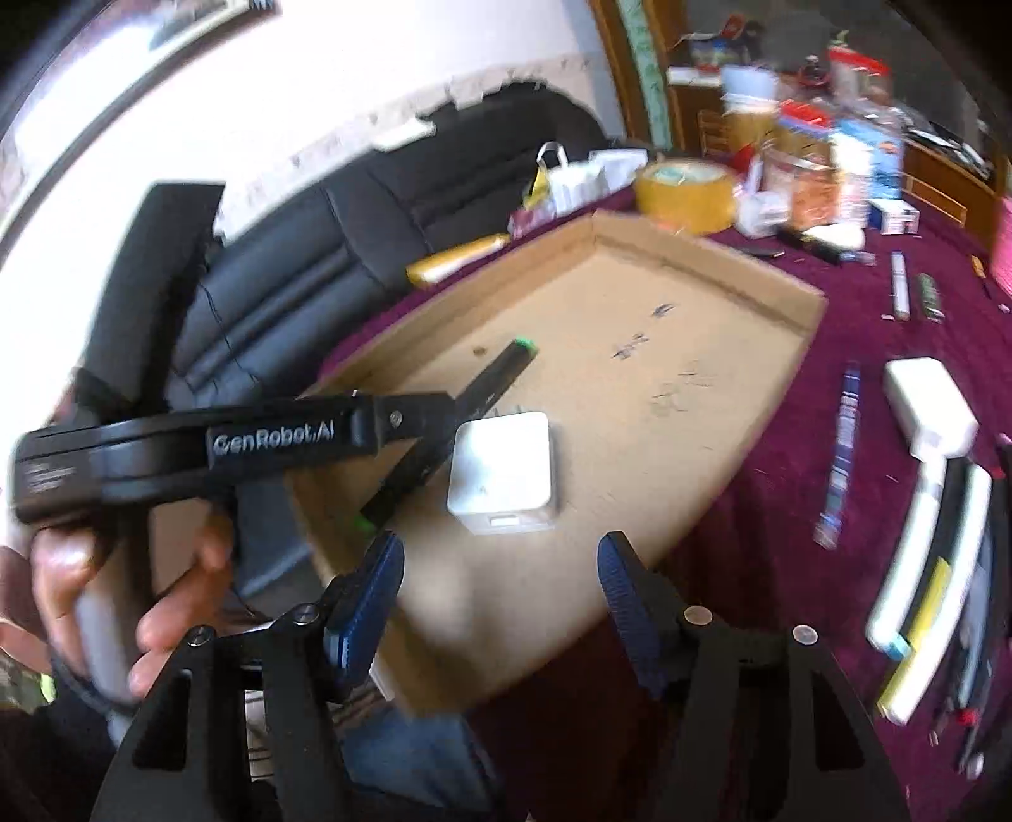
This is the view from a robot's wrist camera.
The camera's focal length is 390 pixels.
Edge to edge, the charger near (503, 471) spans 4.7 centimetres.
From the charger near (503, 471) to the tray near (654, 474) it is 7.2 centimetres.
